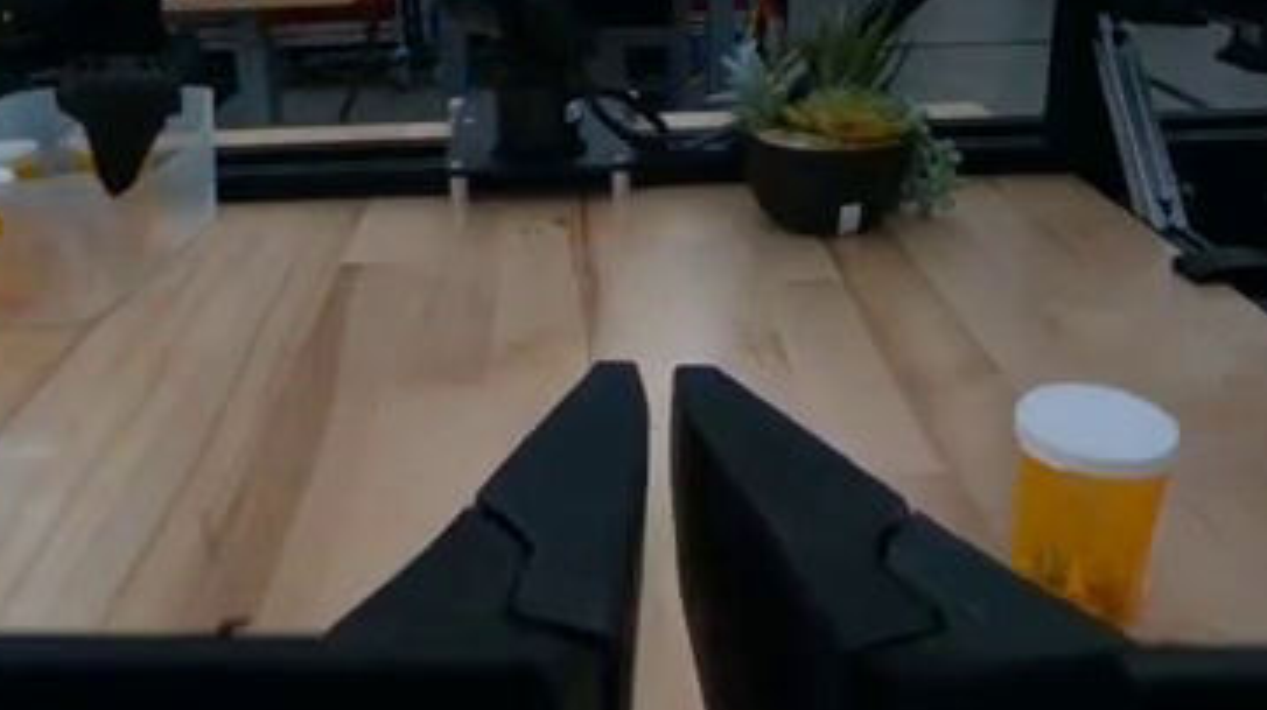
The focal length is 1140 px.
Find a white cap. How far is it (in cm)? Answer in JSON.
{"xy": [1097, 431], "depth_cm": 33.7}
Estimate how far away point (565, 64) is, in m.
0.742
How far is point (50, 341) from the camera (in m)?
0.572
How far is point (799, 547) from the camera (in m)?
0.070
